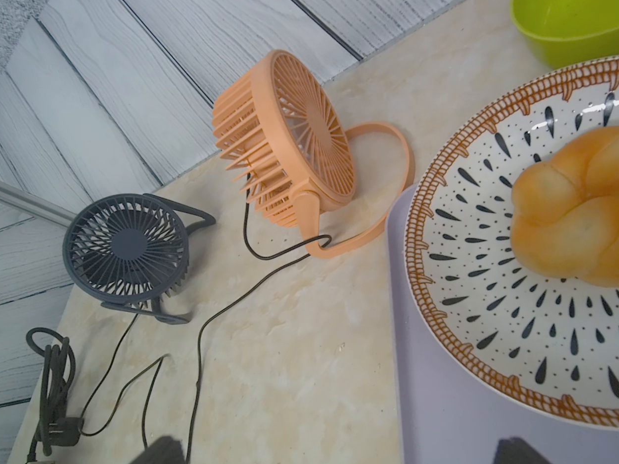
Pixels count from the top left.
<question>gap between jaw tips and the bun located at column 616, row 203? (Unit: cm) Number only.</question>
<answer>17.4</answer>
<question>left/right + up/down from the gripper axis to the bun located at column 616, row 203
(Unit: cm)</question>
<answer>right: 13.9, up: 3.3</answer>
